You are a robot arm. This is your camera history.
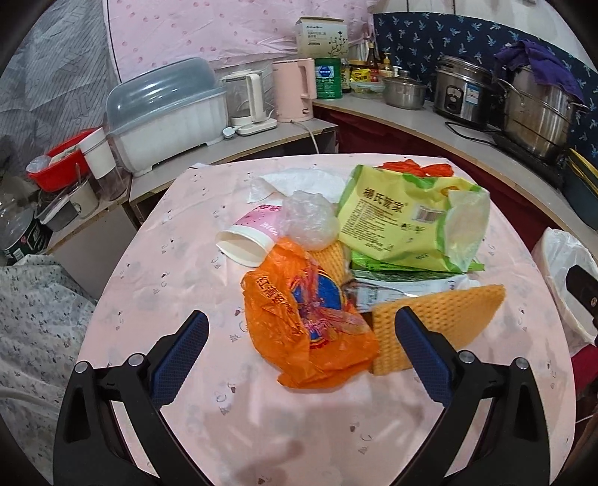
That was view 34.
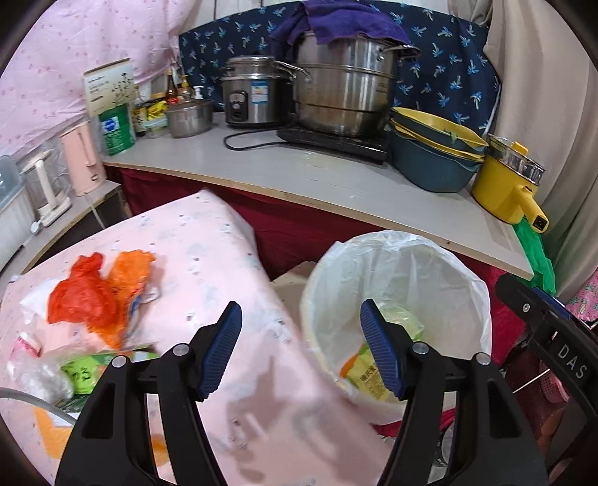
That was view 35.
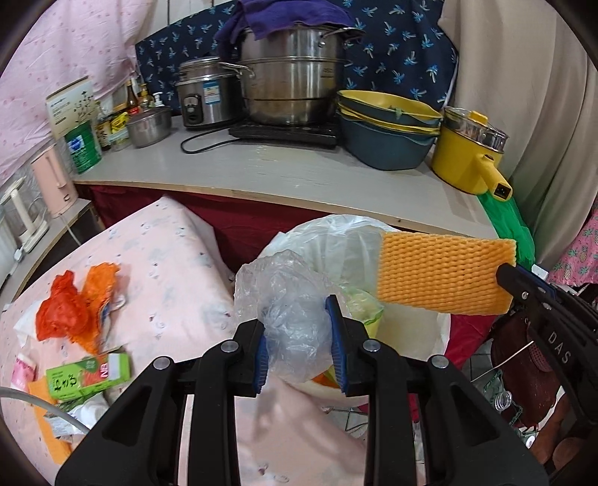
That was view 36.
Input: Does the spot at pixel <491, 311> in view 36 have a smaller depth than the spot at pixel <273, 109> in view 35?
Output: Yes.
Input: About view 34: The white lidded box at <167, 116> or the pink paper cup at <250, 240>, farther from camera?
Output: The white lidded box.
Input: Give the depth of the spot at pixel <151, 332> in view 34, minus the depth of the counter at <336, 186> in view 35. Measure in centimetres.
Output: -19.0 centimetres.
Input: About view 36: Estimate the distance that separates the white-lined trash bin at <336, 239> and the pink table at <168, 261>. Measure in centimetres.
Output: Approx. 25.2 centimetres.
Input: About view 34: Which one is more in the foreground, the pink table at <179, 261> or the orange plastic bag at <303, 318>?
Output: The orange plastic bag.
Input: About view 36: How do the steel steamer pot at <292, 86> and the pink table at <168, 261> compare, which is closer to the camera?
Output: The pink table.
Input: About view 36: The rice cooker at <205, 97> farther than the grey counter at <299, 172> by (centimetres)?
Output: Approx. 14.6 centimetres.
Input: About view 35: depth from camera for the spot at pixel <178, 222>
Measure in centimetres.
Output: Approx. 35.5 centimetres.
